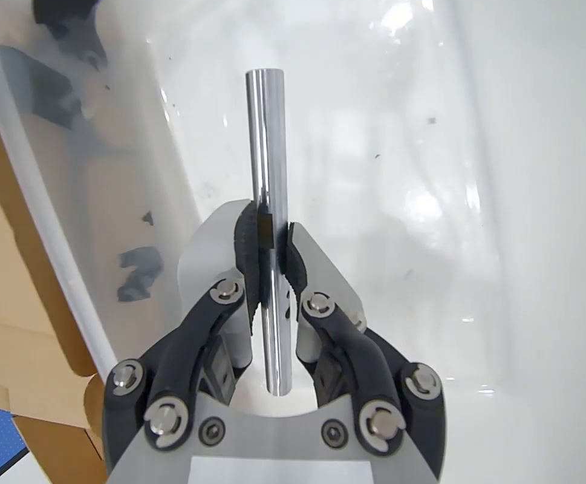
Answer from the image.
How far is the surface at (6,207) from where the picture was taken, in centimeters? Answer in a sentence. I'd estimate 11.3 cm.
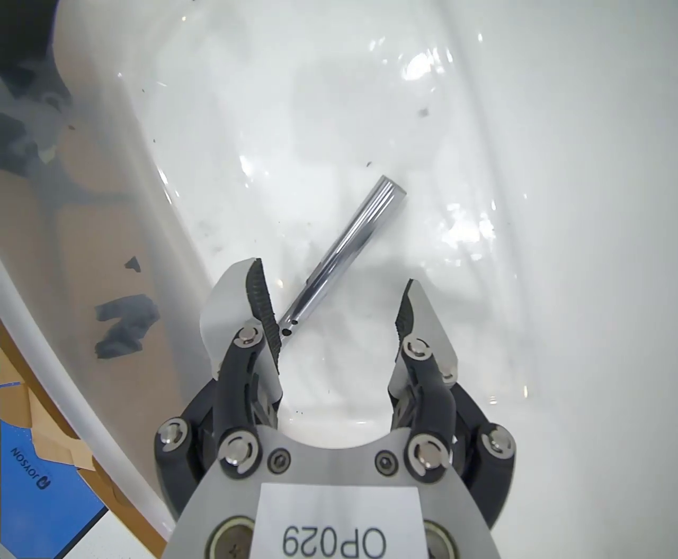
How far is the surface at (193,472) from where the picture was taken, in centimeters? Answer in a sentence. I'd estimate 6.3 cm.
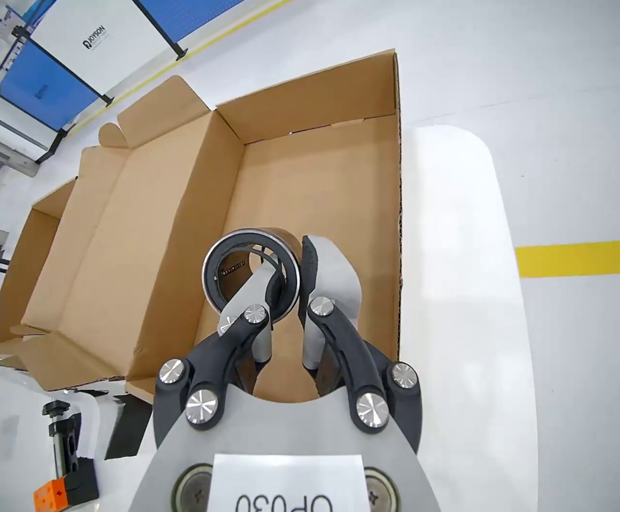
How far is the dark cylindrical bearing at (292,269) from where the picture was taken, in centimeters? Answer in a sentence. I'd estimate 11.7 cm.
